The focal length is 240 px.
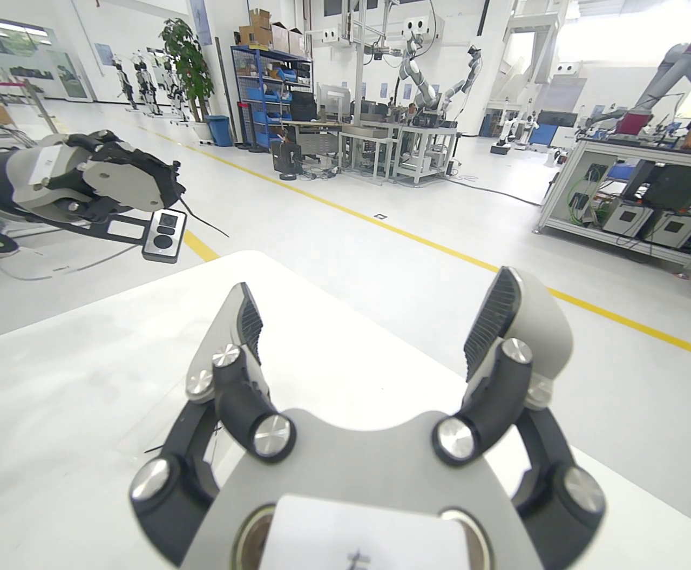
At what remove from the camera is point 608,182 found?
2.427m

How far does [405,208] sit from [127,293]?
2.860 m

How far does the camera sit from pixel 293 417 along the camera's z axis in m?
0.061

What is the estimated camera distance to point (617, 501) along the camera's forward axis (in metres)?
0.274

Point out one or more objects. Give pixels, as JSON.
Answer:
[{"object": "zip tie", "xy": [204, 222]}]

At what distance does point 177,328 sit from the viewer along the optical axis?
0.427 metres

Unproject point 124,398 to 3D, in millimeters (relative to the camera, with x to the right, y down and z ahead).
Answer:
(-327, 178, 325)

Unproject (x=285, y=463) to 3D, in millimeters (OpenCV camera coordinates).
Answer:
(-18, 44, 54)

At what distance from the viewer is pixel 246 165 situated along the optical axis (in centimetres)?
395.5

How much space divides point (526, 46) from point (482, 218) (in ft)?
15.163

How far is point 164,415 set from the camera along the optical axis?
31.2 cm

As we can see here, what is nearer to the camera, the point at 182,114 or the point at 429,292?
the point at 429,292

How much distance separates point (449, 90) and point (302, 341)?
4.689 meters

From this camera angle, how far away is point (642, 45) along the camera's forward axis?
165.00 inches

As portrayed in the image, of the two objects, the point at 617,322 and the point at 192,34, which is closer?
the point at 617,322

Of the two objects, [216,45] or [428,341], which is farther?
[216,45]

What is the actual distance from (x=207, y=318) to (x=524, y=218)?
3555mm

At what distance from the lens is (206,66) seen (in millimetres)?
4311
